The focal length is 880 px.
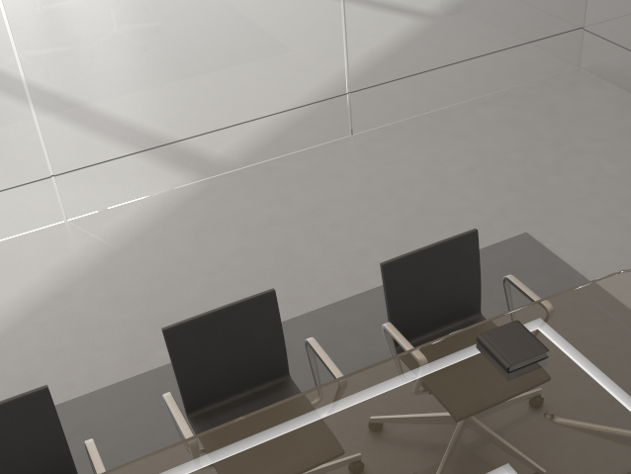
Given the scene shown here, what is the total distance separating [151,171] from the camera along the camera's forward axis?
524 centimetres

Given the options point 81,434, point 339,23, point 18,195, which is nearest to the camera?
point 81,434

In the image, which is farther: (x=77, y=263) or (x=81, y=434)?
(x=77, y=263)

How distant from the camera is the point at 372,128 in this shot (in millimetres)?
5799

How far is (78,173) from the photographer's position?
199 inches

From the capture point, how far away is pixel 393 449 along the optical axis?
2.54m

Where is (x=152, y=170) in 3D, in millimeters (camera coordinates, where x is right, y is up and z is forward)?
(-961, 390, 5242)

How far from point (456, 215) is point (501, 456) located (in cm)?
252

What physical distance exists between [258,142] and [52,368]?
2031mm

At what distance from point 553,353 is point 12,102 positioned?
3202mm

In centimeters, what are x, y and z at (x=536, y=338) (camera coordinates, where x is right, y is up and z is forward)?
(73, -33, 285)

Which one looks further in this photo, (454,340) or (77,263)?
(77,263)

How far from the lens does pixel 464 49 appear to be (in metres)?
5.82

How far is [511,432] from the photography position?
2.56m

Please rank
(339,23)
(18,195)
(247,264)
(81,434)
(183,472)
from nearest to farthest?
(183,472) < (81,434) < (247,264) < (18,195) < (339,23)

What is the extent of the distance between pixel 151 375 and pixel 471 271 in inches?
61.2

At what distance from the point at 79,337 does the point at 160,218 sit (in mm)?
1065

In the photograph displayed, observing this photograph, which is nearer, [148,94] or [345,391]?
[345,391]

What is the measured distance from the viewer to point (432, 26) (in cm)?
562

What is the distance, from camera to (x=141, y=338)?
420 cm

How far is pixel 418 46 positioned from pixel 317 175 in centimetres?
110

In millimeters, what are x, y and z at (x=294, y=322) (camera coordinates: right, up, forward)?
(-102, -409, 4206)

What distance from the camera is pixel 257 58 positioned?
17.0ft
